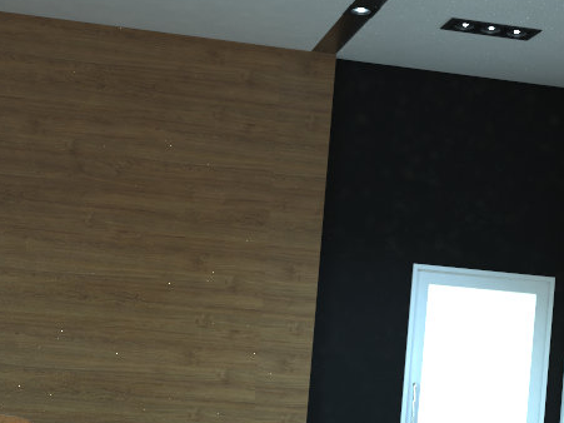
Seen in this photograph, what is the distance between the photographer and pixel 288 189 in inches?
340

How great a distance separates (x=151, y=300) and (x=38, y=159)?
4.42ft

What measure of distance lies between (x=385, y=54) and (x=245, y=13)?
4.29 ft

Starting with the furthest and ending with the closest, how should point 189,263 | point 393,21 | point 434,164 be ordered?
point 434,164 → point 189,263 → point 393,21

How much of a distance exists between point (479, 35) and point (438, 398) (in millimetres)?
2823

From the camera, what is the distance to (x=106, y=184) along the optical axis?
27.5ft

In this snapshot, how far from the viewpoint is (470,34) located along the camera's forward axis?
8072mm

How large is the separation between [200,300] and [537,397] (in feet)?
9.42

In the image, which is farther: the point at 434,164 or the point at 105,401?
the point at 434,164

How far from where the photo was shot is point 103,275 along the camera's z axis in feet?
27.2

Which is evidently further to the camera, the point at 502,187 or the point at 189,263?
the point at 502,187

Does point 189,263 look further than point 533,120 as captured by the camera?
No

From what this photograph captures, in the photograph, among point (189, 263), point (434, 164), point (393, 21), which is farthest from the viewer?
point (434, 164)

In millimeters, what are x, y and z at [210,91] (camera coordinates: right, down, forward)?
(-547, -902, 8608)

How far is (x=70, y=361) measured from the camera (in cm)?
817

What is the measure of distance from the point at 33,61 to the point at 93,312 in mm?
1911

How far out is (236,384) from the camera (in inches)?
330

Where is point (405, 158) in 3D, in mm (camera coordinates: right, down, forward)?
(982, -413, 8960)

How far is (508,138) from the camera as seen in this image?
915 centimetres

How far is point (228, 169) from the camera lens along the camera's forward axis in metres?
8.57

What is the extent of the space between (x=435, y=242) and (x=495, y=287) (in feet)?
2.03

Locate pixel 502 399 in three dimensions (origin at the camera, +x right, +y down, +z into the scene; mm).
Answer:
(1784, 1523, 8924)

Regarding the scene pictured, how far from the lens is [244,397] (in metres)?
8.39
